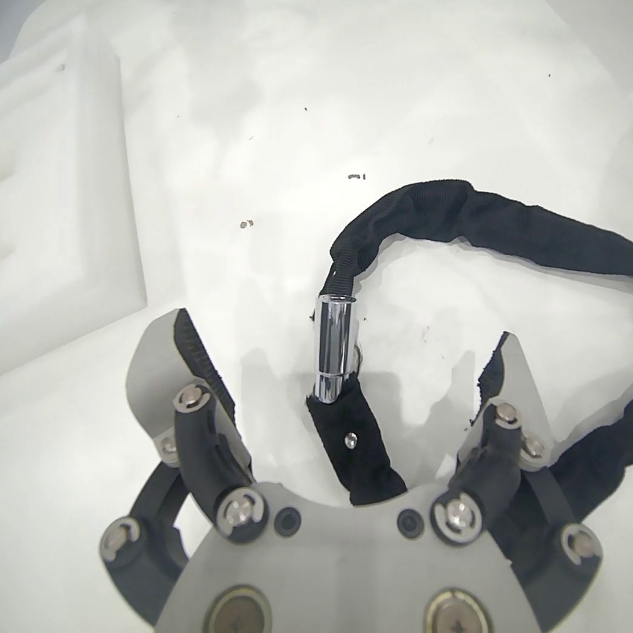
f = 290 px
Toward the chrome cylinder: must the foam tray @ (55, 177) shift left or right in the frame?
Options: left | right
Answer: right
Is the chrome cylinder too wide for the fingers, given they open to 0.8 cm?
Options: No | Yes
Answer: Yes
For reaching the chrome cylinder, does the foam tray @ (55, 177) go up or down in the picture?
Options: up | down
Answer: down
